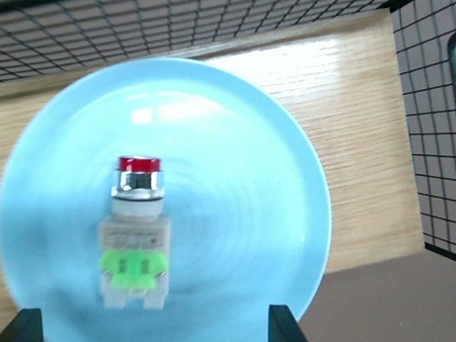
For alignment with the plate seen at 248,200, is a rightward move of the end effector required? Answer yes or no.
Yes
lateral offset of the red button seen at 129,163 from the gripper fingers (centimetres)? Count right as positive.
-2
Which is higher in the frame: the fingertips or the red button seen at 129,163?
The red button seen at 129,163
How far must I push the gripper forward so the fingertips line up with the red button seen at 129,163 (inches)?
2
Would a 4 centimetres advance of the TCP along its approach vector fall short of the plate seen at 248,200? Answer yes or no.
Yes
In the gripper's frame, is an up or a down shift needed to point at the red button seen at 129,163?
up
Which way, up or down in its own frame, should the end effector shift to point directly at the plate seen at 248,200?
up
